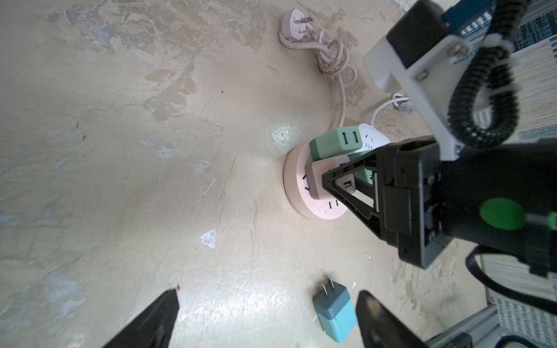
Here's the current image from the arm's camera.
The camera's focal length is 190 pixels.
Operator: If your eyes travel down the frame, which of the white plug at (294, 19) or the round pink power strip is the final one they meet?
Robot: the round pink power strip
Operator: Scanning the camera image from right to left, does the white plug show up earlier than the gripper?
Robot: yes
